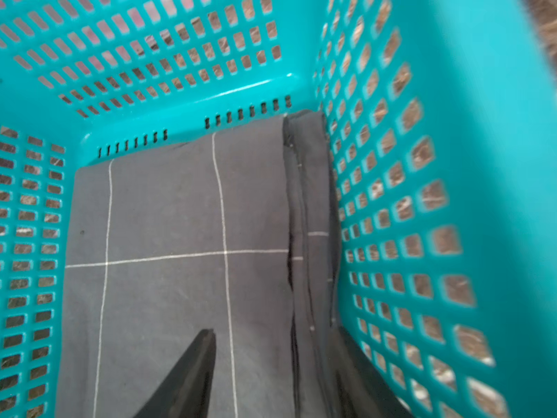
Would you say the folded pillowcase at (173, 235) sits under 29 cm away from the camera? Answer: yep
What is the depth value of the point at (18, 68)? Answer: 15.9 cm
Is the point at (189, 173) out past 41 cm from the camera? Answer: nope
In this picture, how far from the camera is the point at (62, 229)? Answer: 18.9 cm
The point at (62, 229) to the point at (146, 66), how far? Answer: 14.4 cm
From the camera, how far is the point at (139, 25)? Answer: 14.8 cm
